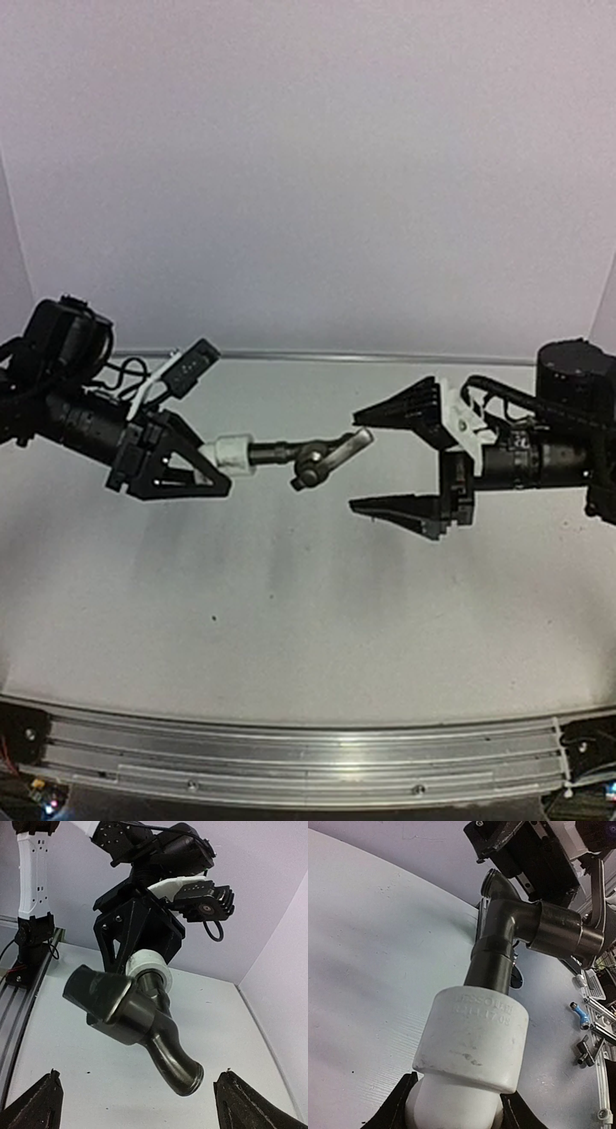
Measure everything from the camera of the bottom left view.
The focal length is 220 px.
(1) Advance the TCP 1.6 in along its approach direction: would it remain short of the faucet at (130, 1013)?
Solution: no
